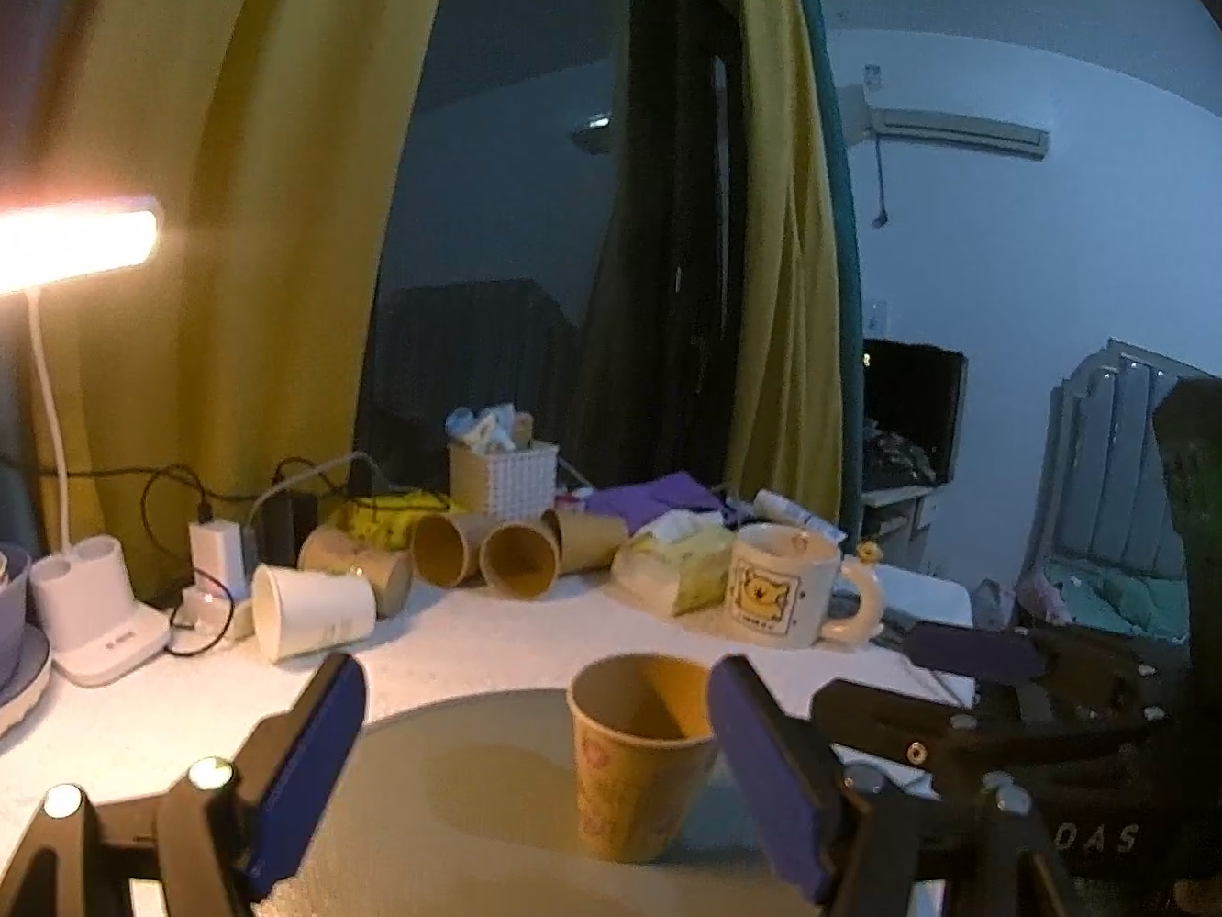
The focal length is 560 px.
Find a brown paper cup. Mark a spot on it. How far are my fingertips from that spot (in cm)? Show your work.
Where the fingertips would meet: pixel (531, 666), depth ≈ 13.1 cm
Brown paper cup: pixel (589, 541), depth ≈ 56.8 cm
Forward = object depth - fingertip depth = 56.8 - 13.1 = 43.7 cm
Right of the fingertips ≈ 5.8 cm
Down from the fingertips ≈ -1.3 cm
Total distance = sqrt(forward^2 + right^2 + down^2) = sqrt(43.7^2 + 5.8^2 + (-1.3)^2) = 44.1 cm
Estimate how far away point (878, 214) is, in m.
1.688
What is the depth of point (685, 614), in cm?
50.5
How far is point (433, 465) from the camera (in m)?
0.790
